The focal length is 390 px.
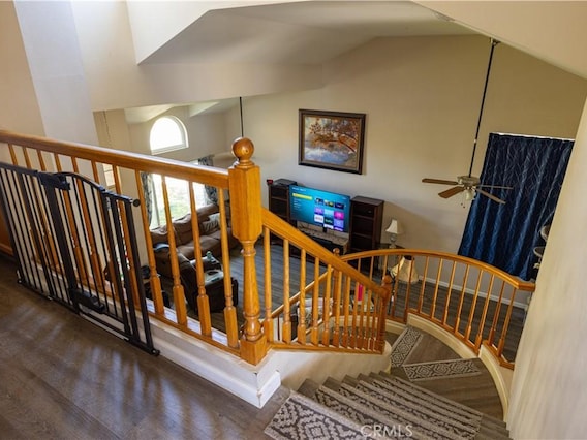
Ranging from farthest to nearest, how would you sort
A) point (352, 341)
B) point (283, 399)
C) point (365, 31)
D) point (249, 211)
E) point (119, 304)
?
point (365, 31)
point (352, 341)
point (119, 304)
point (283, 399)
point (249, 211)

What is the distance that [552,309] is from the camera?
205 cm

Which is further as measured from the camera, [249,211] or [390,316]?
[390,316]

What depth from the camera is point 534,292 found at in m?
2.90

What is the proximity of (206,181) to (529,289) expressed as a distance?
285 centimetres

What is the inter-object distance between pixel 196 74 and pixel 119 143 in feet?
6.81

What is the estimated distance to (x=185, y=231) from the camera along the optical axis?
7.87 meters

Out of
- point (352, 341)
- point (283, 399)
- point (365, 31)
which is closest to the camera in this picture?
point (283, 399)

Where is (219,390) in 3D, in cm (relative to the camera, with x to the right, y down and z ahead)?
(-32, 74, 169)

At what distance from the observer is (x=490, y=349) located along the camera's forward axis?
12.3 feet

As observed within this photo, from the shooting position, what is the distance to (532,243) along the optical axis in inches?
231

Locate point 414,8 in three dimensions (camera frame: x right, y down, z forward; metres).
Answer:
(0.97, -1.68, 3.07)

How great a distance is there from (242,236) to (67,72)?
1.73 m

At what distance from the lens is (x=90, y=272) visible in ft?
7.72

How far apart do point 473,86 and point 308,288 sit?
4.78 m

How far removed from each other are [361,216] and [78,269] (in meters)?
5.71

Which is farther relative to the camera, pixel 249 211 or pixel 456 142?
pixel 456 142

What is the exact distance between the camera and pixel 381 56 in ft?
21.2

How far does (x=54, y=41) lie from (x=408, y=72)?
5.42 metres

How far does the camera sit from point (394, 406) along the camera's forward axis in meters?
2.32

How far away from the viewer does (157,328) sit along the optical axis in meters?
1.87

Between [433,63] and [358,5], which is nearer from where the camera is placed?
[358,5]

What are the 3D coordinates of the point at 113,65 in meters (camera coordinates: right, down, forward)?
(-1.64, -1.40, 3.58)
